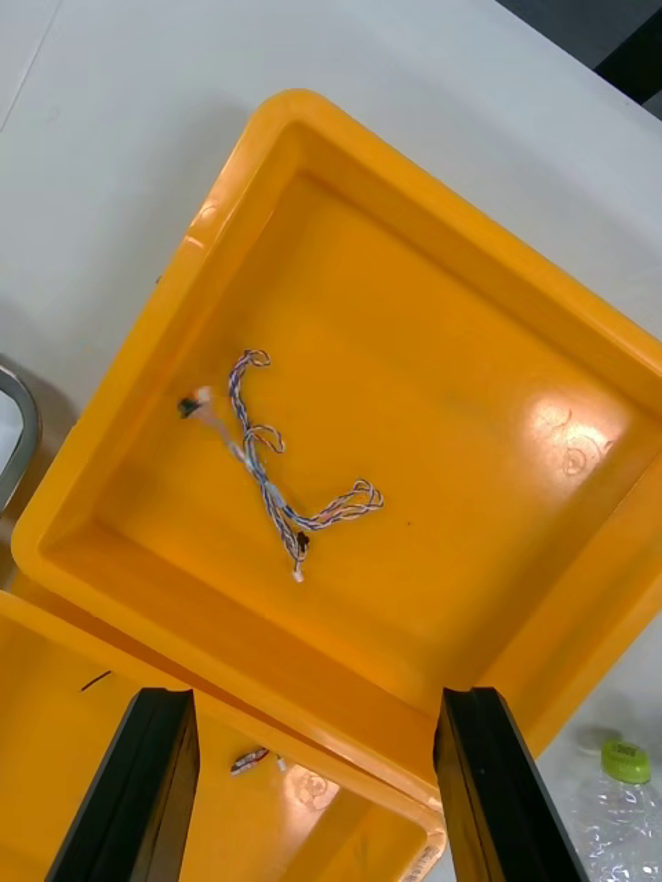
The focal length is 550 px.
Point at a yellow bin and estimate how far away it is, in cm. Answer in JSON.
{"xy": [513, 448], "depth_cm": 36.5}
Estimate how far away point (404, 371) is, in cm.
35.6
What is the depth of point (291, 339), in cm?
35.3
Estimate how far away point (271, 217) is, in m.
0.338
